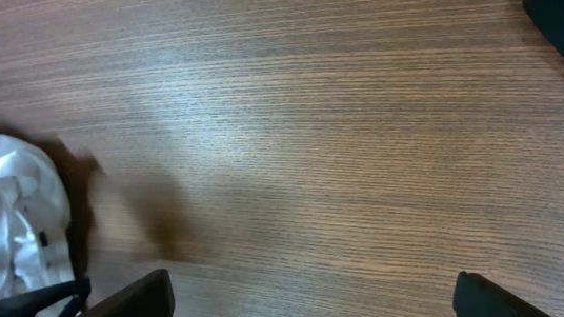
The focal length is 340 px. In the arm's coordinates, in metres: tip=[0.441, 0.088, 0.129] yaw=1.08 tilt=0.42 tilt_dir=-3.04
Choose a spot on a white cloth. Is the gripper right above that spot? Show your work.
White cloth: pixel (27, 203)
Spot straight below the gripper: (372, 197)
Error right in the picture ≈ -0.268 m
Error up in the picture ≈ -0.013 m
Picture right, in the arm's axes = (cos(yaw), sin(yaw)) = (cos(1.08), sin(1.08)) = (0.471, 0.882)
Picture up, in the arm's axes = (-sin(yaw), cos(yaw)) = (-0.882, 0.471)
Move = error right × picture right + error up × picture up = -0.268 × (0.471, 0.882) + (-0.013) × (-0.882, 0.471) = (-0.115, -0.242) m
Target = tip + move = (0.441, 0.088) + (-0.115, -0.242) = (0.326, -0.154) m
Distance to move = √((-0.115)² + (-0.242)²) = 0.268 m
Lined up (within 0.02 m)? 0.268 ≥ 0.02, so no
